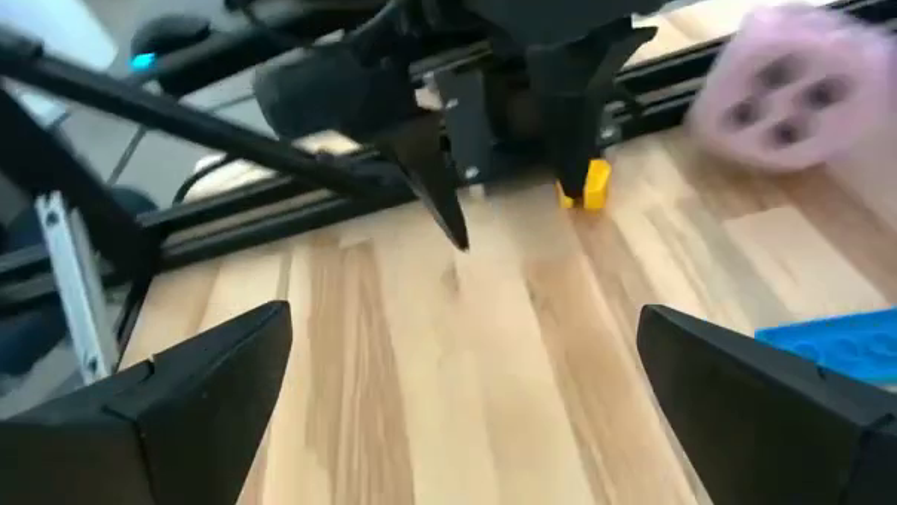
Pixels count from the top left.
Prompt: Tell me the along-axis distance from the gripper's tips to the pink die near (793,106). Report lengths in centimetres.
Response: 20.5 centimetres.

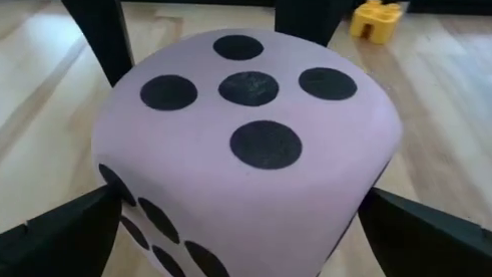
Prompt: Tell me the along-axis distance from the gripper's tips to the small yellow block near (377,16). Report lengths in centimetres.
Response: 19.0 centimetres.

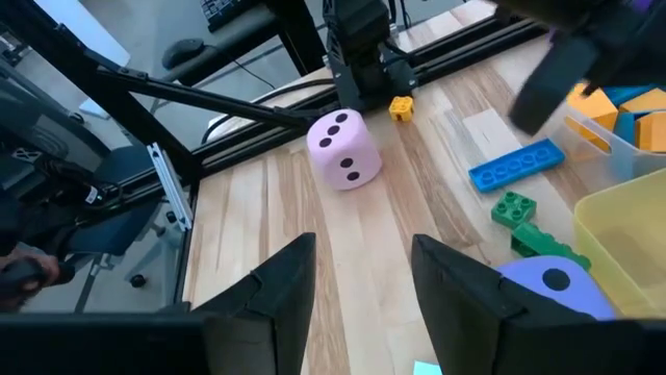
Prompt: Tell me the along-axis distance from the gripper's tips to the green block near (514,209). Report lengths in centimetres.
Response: 22.1 centimetres.

